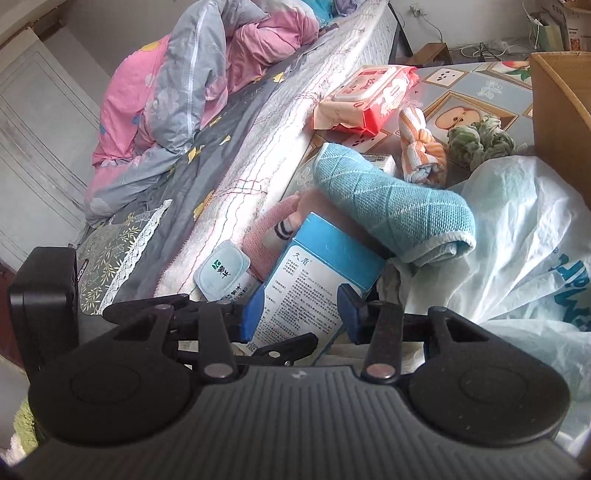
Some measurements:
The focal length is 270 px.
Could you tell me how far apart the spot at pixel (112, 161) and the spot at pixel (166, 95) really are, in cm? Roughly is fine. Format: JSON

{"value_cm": 58}

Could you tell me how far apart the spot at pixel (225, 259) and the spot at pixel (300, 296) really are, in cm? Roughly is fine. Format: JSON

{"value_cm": 13}

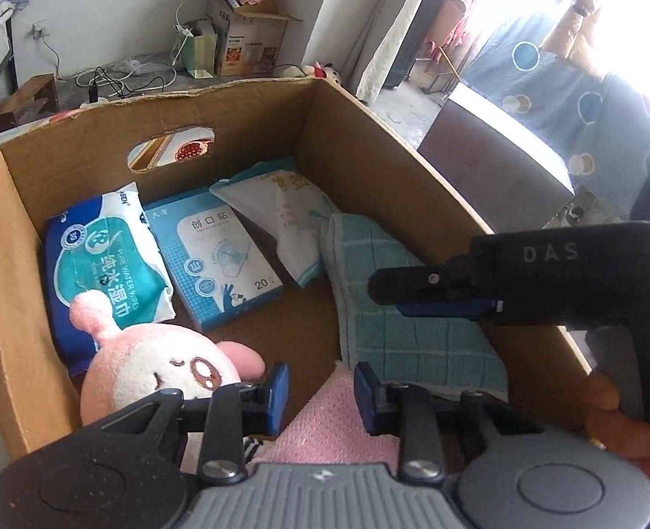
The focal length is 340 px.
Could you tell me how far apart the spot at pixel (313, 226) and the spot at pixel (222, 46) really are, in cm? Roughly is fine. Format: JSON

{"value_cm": 152}

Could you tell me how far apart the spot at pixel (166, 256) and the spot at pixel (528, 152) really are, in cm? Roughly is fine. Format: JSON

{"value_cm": 116}

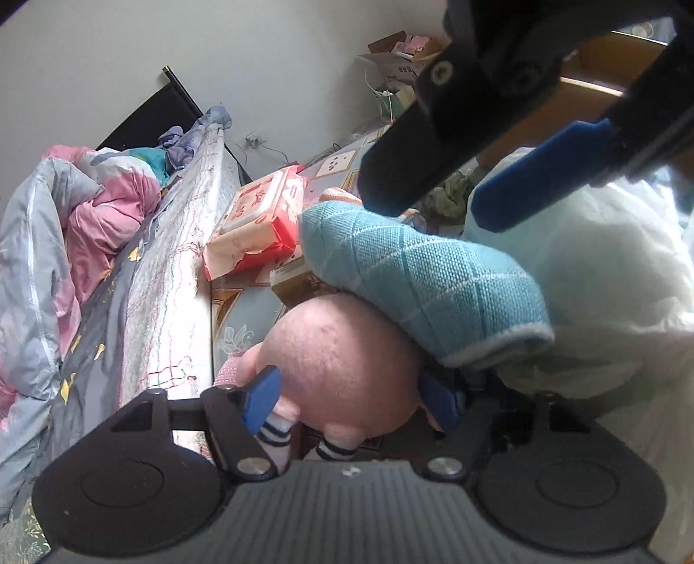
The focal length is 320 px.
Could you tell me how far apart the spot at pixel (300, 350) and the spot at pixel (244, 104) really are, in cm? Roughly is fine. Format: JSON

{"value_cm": 187}

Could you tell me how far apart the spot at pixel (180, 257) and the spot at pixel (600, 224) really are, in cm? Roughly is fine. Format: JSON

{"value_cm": 46}

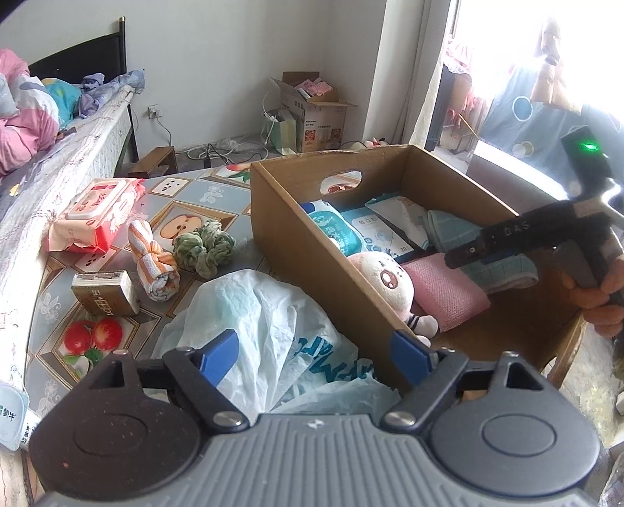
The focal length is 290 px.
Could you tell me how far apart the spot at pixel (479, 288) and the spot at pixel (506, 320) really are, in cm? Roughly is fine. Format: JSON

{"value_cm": 7}

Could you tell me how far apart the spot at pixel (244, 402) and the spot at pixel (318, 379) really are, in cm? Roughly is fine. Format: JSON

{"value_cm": 5}

